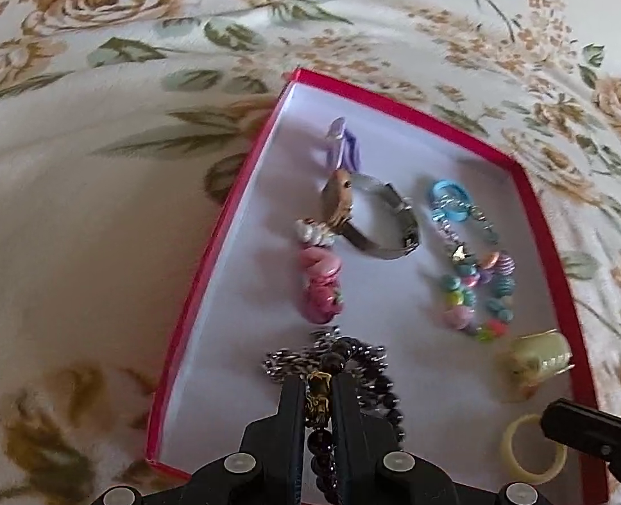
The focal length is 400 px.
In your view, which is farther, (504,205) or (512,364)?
(504,205)

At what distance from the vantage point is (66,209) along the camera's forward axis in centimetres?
20.3

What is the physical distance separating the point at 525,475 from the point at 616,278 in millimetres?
263

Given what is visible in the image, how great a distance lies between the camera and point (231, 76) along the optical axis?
1.149 feet

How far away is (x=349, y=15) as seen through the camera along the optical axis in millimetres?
489

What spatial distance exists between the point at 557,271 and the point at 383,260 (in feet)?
0.460

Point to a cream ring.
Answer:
(533,450)

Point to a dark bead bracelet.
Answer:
[357, 367]

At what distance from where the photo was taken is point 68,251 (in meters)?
0.186

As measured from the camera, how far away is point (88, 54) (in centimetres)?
32.4

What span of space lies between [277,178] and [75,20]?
1.182ft

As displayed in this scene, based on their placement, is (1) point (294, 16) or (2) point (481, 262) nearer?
(2) point (481, 262)

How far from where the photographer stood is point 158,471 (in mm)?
133

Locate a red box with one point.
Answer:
[219,258]

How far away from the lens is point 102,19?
1.192 feet

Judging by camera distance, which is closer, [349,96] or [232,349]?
[232,349]

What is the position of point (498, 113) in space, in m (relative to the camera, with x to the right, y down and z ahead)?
(0.237, -0.181, 0.449)

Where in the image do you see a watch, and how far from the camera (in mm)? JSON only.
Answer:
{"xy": [376, 219], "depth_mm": 260}

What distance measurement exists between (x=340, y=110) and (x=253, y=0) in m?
0.248

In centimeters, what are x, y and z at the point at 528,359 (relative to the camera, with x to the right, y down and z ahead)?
(12.2, 5.8, 19.3)

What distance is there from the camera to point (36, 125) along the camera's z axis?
0.805 ft
